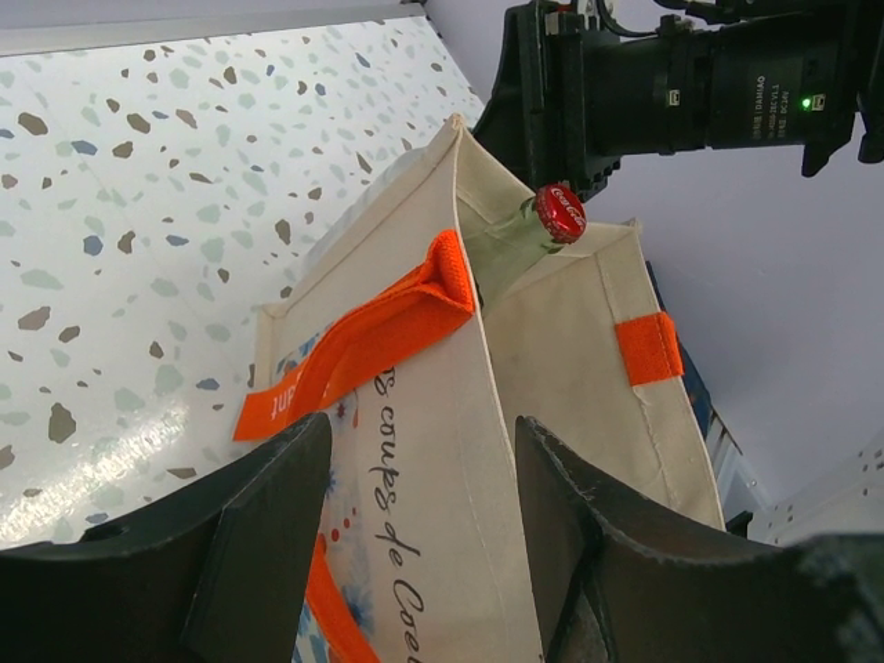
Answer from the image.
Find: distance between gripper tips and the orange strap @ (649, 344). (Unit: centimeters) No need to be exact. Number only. 20
